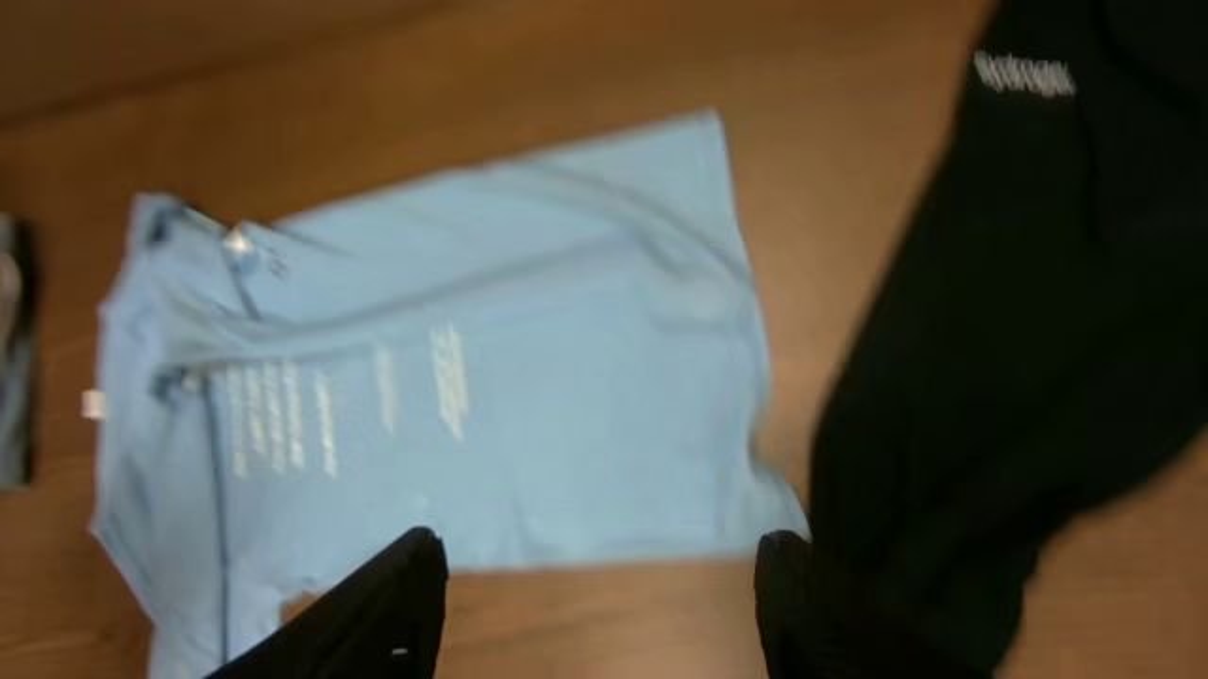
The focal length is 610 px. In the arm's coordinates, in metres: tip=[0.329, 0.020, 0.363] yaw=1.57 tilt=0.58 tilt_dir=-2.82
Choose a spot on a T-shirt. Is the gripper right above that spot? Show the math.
T-shirt: pixel (455, 357)
Where the gripper would land: (704, 443)
Error right in the picture ≈ -0.206 m
Error up in the picture ≈ 0.068 m
Picture right, in the arm's axes = (cos(yaw), sin(yaw)) = (cos(1.57), sin(1.57)) = (0.001, 1.000)
Picture up, in the arm's axes = (-sin(yaw), cos(yaw)) = (-1.000, 0.001)
Move = error right · picture right + error up · picture up = -0.206 · (0.001, 1.000) + 0.068 · (-1.000, 0.001) = (-0.068, -0.206) m
Target = tip + move = (0.329, 0.020) + (-0.068, -0.206) = (0.261, -0.186) m
Length of the move = √((-0.068)² + (-0.206)²) = 0.217 m
Lined up (within 0.02 m)? 0.217 ≥ 0.02, so no
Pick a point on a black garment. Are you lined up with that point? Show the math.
Black garment: pixel (1016, 404)
Where the gripper would land: (704, 443)
Error right in the picture ≈ 0.208 m
Error up in the picture ≈ 0.029 m
Picture right, in the arm's axes = (cos(yaw), sin(yaw)) = (cos(1.57), sin(1.57)) = (0.001, 1.000)
Picture up, in the arm's axes = (-sin(yaw), cos(yaw)) = (-1.000, 0.001)
Move = error right · picture right + error up · picture up = 0.208 · (0.001, 1.000) + 0.029 · (-1.000, 0.001) = (-0.029, 0.208) m
Target = tip + move = (0.329, 0.020) + (-0.029, 0.208) = (0.300, 0.228) m
Length of the move = √((-0.029)² + 0.208²) = 0.210 m
Lined up (within 0.02 m)? 0.210 ≥ 0.02, so no
